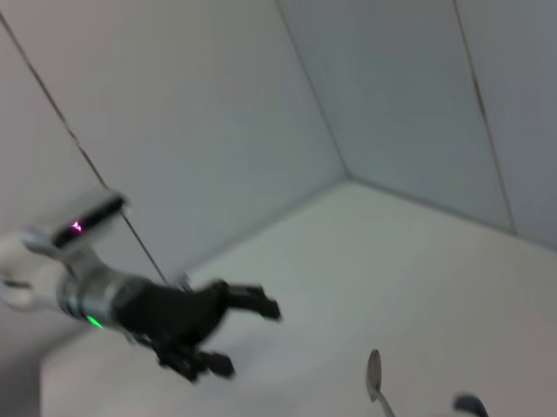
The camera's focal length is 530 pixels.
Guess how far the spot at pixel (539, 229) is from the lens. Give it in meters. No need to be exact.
0.59 meters
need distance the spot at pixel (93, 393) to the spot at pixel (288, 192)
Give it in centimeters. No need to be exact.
46 centimeters
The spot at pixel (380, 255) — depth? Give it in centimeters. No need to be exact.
68 centimeters
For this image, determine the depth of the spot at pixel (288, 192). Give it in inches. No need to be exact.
38 inches
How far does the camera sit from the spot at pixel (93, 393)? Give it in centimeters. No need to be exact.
67 centimeters
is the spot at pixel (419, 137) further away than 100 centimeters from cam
no
